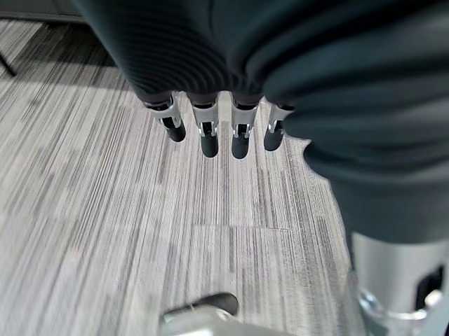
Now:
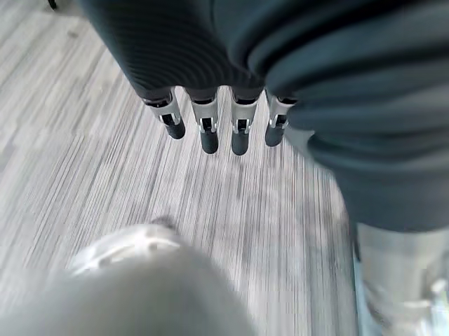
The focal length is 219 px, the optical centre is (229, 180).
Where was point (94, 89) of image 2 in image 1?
[75, 159]
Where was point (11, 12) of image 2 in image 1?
out of view
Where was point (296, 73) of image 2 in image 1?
on the gripper
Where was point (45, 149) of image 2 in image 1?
[20, 233]
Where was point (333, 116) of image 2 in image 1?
on the gripper
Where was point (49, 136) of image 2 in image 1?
[24, 218]
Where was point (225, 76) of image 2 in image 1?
on the gripper
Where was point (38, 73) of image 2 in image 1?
[12, 145]
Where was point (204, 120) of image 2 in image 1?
on the gripper
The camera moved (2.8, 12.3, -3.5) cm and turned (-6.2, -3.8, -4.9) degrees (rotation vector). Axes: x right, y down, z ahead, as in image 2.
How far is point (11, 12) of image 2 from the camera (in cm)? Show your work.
In image 1: out of view, so can't triangulate
Estimated depth ≈ 80.7 cm
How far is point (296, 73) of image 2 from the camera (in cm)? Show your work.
In image 1: it moves with the camera, so can't triangulate
Estimated depth ≈ 5.6 cm
